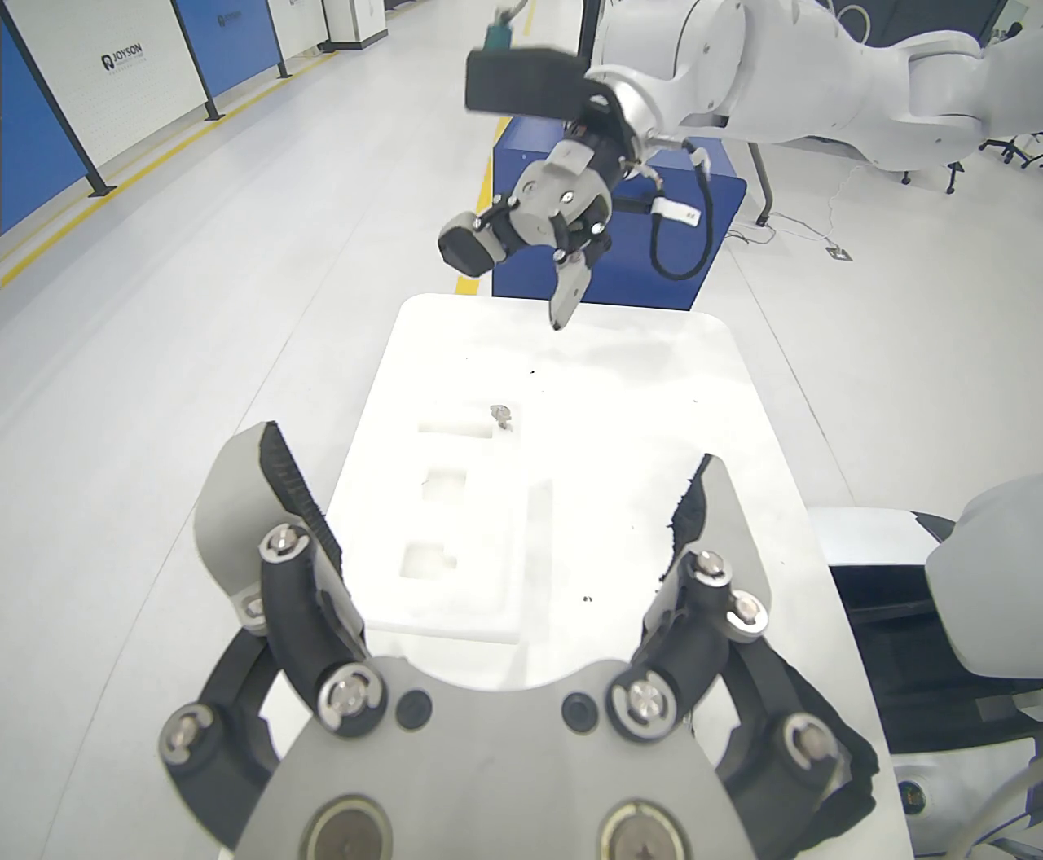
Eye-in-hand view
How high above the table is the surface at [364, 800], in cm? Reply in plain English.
Its height is 36 centimeters.
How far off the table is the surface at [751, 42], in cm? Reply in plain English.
Its height is 41 centimeters.
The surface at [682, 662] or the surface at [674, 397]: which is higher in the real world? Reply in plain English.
The surface at [682, 662] is higher.
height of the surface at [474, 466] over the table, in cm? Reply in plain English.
Its height is 3 centimeters.
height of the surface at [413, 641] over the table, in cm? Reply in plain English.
Its height is 2 centimeters.
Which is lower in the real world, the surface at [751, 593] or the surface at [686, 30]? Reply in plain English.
The surface at [751, 593] is lower.
